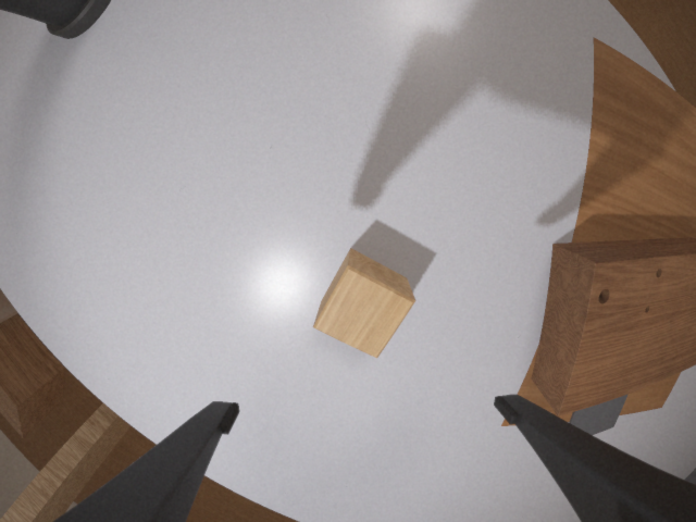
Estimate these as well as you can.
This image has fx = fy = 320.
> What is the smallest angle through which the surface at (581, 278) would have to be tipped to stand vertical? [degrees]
0°
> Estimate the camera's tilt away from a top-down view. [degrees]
16°
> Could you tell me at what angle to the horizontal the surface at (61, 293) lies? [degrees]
0°
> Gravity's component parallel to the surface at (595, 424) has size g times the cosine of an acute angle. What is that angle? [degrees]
90°
